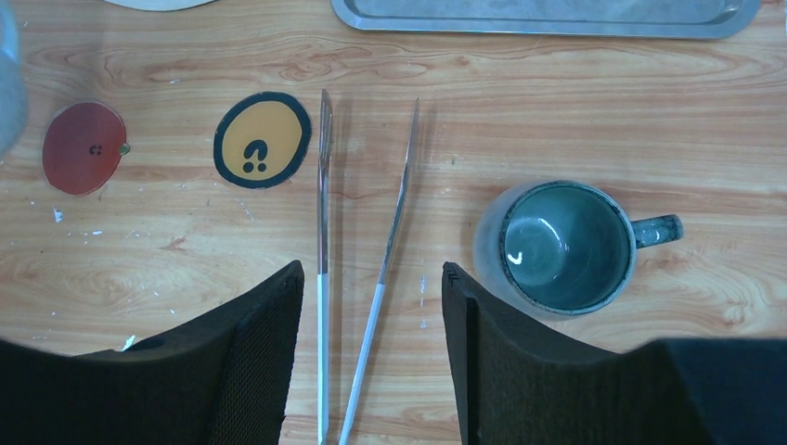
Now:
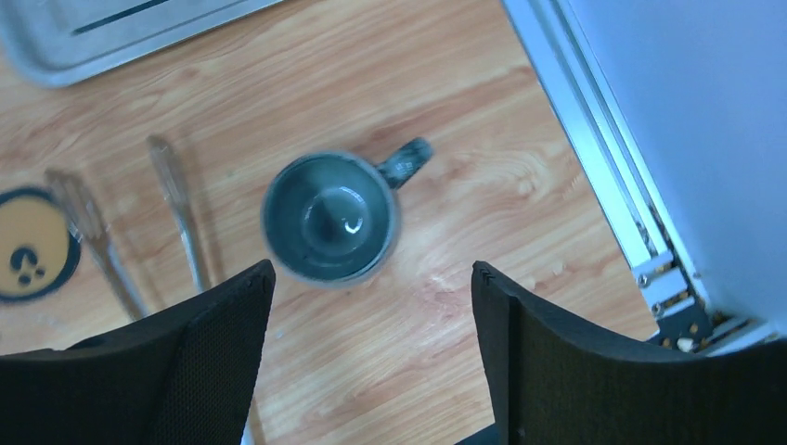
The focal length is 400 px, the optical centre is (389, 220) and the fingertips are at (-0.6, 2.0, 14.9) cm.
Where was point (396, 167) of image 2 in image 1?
[644, 233]
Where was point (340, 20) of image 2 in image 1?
[618, 74]
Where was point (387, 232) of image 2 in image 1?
[615, 289]
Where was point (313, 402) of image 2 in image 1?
[421, 403]
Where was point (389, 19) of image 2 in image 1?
[667, 92]
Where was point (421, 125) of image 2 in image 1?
[651, 203]
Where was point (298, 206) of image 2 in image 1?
[512, 220]
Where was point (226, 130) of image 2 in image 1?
[469, 123]
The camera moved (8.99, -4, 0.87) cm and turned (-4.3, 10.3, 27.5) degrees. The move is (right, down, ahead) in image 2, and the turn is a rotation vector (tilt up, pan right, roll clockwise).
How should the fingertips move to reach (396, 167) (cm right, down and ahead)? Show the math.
In image 1: (644, 233)
Lens distortion: small
Corrected for the turn = (644, 233) rotated by (4.3, -10.3, -27.5) degrees = (530, 110)
Shift in x = 530 - 396 = 134 px
Pixels from centre = 530 - 389 = 141 px
Depth = (focal length × move right - pixels from centre × move ahead) / shift = (400 × 8.99 - 141 × 0.87) / 134 = (3596 - 122.67) / 134 = 3473.33 / 134 = 25.9 cm
Right of the camera = (x - centre x) × depth / focal length = (396 - 389) × 25.9 / 400 = 0.5 cm
Down from the camera = (y - centre y) × depth / focal length = (167 - 220) × 25.9 / 400 = -3.4 cm
Offset = (right, down, depth) - fingertips = (0.5, -3.4, 25.9) - (-0.6, 2.0, 14.9) = (1.1, -5.4, 11.0) cm
Between the fingers? no
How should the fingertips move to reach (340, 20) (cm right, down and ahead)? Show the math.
In image 1: (618, 74)
Lens distortion: small
Corrected for the turn = (618, 74) rotated by (4.3, -10.3, -27.5) degrees = (445, -21)
Shift in x = 445 - 340 = 105 px
Pixels from centre = 445 - 389 = 56 px
Depth = (focal length × move right - pixels from centre × move ahead) / shift = (400 × 8.99 - 56 × 0.87) / 105 = (3596 - 48.72) / 105 = 3547.28 / 105 = 33.8 cm
Right of the camera = (x - centre x) × depth / focal length = (340 - 389) × 33.8 / 400 = -4.1 cm
Down from the camera = (y - centre y) × depth / focal length = (20 - 220) × 33.8 / 400 = -16.9 cm
Offset = (right, down, depth) - fingertips = (-4.1, -16.9, 33.8) - (-0.6, 2.0, 14.9) = (-3.5, -18.9, 18.9) cm
Between the fingers? no
